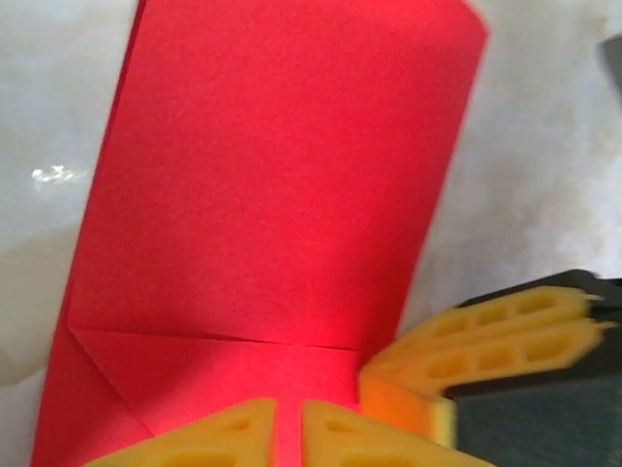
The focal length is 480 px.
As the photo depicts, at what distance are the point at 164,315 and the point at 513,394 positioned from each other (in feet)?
0.24

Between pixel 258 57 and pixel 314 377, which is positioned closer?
pixel 258 57

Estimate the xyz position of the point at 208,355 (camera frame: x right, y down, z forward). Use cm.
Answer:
(-2.3, 2.8, 10.7)

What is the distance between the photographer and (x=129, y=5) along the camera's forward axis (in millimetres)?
86

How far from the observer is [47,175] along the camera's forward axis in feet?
0.27

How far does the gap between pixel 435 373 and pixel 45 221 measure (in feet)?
0.30

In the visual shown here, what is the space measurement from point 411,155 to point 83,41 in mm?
89

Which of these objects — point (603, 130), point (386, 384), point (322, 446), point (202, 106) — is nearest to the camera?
point (322, 446)

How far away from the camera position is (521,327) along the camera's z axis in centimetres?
11.8

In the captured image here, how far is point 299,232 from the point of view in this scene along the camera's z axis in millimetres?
118

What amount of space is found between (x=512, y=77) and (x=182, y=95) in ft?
0.39

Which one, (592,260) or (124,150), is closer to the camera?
(124,150)

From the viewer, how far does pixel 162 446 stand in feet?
0.23

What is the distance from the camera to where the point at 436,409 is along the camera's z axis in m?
0.10

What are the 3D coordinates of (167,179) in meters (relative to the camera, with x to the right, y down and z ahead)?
(-0.029, -0.011, 0.095)

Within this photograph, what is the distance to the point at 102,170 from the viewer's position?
0.286 feet

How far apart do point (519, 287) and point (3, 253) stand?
128 mm

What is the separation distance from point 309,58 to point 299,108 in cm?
1.2

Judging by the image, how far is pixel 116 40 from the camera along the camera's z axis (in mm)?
85

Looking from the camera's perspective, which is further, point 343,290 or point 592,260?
point 592,260

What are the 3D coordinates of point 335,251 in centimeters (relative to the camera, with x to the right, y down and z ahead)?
(0.6, 0.5, 12.6)

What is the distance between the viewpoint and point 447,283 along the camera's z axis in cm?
15.9

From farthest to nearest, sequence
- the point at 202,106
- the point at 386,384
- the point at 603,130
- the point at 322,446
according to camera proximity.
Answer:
1. the point at 603,130
2. the point at 386,384
3. the point at 202,106
4. the point at 322,446
